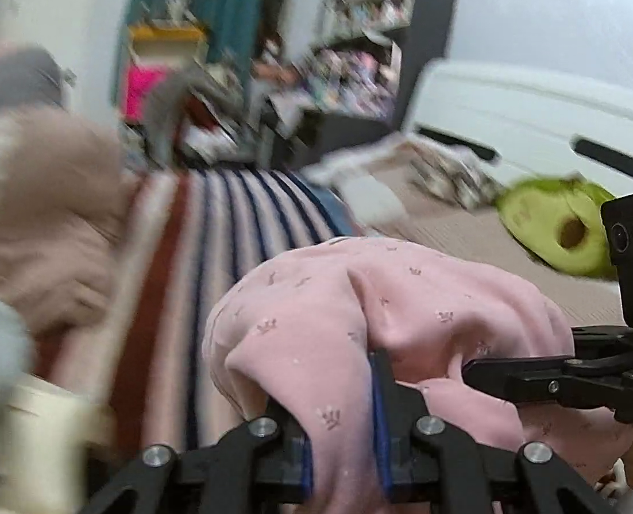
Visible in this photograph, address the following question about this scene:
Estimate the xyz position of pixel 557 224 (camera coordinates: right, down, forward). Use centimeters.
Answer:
(57.8, -8.3, 70.2)

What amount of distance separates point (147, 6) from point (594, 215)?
3.043m

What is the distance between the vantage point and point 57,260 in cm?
45.2

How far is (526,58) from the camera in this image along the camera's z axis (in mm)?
1025

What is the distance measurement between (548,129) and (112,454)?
125.9 centimetres

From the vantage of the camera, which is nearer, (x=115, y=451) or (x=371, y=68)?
(x=115, y=451)

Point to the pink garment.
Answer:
(405,317)

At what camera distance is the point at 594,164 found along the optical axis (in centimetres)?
72.2

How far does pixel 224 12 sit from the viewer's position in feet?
7.384

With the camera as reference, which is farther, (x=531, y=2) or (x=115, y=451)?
(x=531, y=2)

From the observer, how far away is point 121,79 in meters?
2.202

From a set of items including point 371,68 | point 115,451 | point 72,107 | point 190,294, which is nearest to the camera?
point 115,451

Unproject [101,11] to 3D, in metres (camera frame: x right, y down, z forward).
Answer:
(-1.826, -2.029, 1.964)

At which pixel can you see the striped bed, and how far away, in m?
(233, 225), 0.905 m

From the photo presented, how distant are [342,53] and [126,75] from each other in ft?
5.368

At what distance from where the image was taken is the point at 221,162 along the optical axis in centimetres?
188.7

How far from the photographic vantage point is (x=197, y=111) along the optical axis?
1.801 metres

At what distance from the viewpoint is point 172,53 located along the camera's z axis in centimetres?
227.5

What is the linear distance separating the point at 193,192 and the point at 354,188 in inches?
20.68
